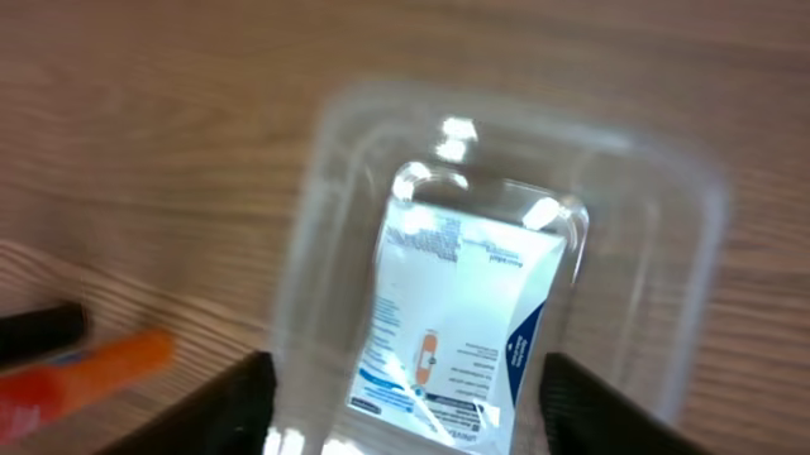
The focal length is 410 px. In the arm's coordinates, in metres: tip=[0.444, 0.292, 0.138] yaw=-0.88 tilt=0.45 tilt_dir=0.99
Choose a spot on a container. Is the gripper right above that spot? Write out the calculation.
Container: at (642, 182)
Where the gripper would land: (431, 301)
Error right in the image ≈ 0.107 m
Error up in the image ≈ 0.058 m
Image right, in the arm's axes = (cos(yaw), sin(yaw)) = (cos(-0.88), sin(-0.88)) = (0.637, -0.771)
Image up, in the arm's axes = (-sin(yaw), cos(yaw)) = (0.771, 0.637)
Move = error right × image right + error up × image up = 0.107 × (0.637, -0.771) + 0.058 × (0.771, 0.637) = (0.113, -0.046) m
Goal = tip + move = (0.444, 0.292) + (0.113, -0.046) = (0.557, 0.246) m
Distance to move = √(0.113² + (-0.046)²) = 0.122 m
Lined up (within 0.02 m)? 0.122 ≥ 0.02, so no
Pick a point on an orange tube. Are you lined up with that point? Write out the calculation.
Orange tube: at (48, 391)
Where the gripper would land: (431, 301)
Error right in the image ≈ -0.173 m
Error up in the image ≈ -0.041 m
Image right, in the arm's axes = (cos(yaw), sin(yaw)) = (cos(-0.88), sin(-0.88)) = (0.637, -0.771)
Image up, in the arm's axes = (-sin(yaw), cos(yaw)) = (0.771, 0.637)
Move = error right × image right + error up × image up = -0.173 × (0.637, -0.771) + (-0.041) × (0.771, 0.637) = (-0.142, 0.107) m
Goal = tip + move = (0.444, 0.292) + (-0.142, 0.107) = (0.302, 0.399) m
Distance to move = √((-0.142)² + 0.107²) = 0.178 m
Lined up (within 0.02 m)? 0.178 ≥ 0.02, so no
